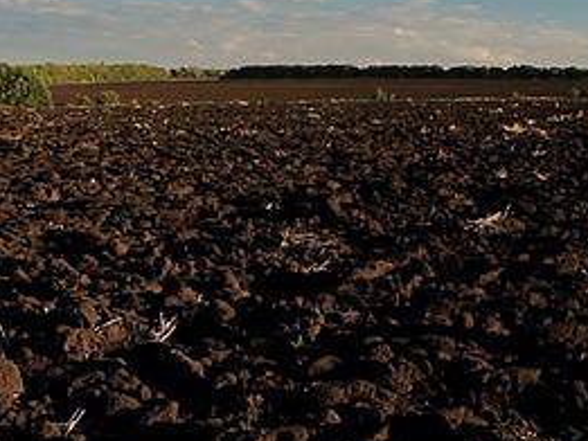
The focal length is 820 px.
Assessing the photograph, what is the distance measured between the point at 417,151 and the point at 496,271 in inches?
225

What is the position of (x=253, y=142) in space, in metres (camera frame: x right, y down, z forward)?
(-0.64, -1.28, 13.60)

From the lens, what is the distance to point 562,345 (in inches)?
176

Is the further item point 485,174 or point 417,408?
point 485,174

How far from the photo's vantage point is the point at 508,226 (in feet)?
22.7

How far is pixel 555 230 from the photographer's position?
6675 mm

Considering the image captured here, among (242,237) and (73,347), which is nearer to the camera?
(73,347)

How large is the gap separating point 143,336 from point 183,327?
0.83 ft

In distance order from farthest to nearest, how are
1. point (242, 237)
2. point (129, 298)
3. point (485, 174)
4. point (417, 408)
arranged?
point (485, 174) → point (242, 237) → point (129, 298) → point (417, 408)

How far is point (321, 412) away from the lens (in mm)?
3920

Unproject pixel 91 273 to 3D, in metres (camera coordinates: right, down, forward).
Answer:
(-1.47, 0.39, 6.30)

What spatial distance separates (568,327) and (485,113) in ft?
47.3

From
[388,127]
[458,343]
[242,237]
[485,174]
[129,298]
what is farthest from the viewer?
[388,127]

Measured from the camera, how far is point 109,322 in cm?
518

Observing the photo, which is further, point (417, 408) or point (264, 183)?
point (264, 183)

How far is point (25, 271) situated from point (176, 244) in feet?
3.91

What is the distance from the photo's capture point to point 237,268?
20.5ft

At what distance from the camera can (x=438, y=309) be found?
5072 mm

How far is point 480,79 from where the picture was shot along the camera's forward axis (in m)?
56.8

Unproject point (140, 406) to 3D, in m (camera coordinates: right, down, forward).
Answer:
(-0.73, 0.90, 4.12)

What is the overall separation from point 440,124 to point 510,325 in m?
10.9

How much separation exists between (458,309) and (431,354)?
2.39ft

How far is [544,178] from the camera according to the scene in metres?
8.69
